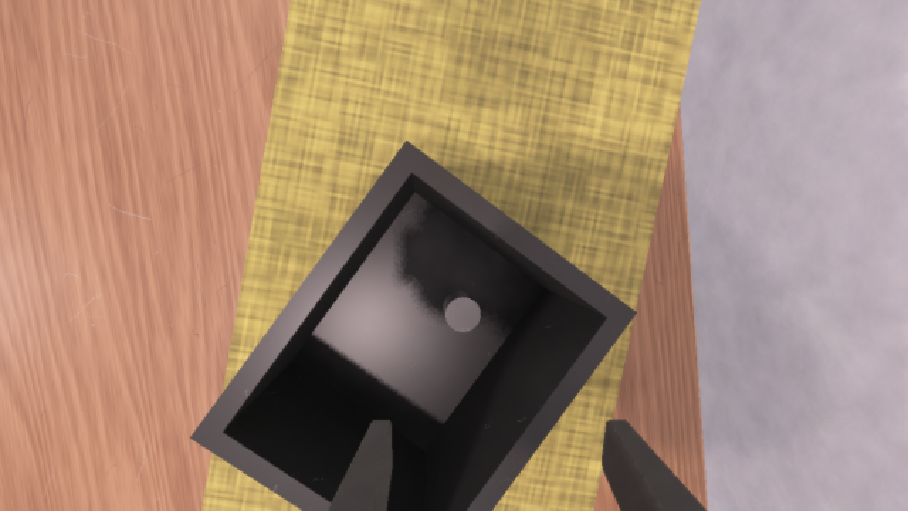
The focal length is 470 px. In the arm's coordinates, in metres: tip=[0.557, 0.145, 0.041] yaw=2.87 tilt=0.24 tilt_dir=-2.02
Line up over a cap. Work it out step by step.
Cap: at (461, 311)
Where the gripper would land: (455, 325)
Offset right in the picture ≈ 0.002 m
Offset up in the picture ≈ 0.007 m
Picture right, in the arm's axes = (cos(yaw), sin(yaw)) = (cos(2.87), sin(2.87)) = (-0.963, 0.268)
Picture up, in the arm's axes = (-sin(yaw), cos(yaw)) = (-0.268, -0.963)
Move = offset right * picture right + offset up * picture up = 0.002 * (-0.963, 0.268) + 0.007 * (-0.268, -0.963) = (-0.004, -0.006) m
Goal = tip + move = (0.557, 0.145) + (-0.004, -0.006) = (0.553, 0.139) m
Length of the move = sqrt((-0.004)^2 + (-0.006)^2) = 0.007 m
Lined up already (within 0.02 m)? 0.007 < 0.02, so yes
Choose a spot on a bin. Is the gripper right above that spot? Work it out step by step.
Bin: at (412, 355)
Where the gripper would land: (455, 325)
Offset right in the picture ≈ -0.021 m
Offset up in the picture ≈ -0.020 m
Picture right, in the arm's axes = (cos(yaw), sin(yaw)) = (cos(2.87), sin(2.87)) = (-0.963, 0.268)
Picture up, in the arm's axes = (-sin(yaw), cos(yaw)) = (-0.268, -0.963)
Move = offset right * picture right + offset up * picture up = -0.021 * (-0.963, 0.268) + (-0.020) * (-0.268, -0.963) = (0.026, 0.014) m
Goal = tip + move = (0.557, 0.145) + (0.026, 0.014) = (0.583, 0.159) m
Length of the move = sqrt(0.026^2 + 0.014^2) = 0.030 m
Lined up (within 0.02 m)? 0.030 >= 0.02, so no
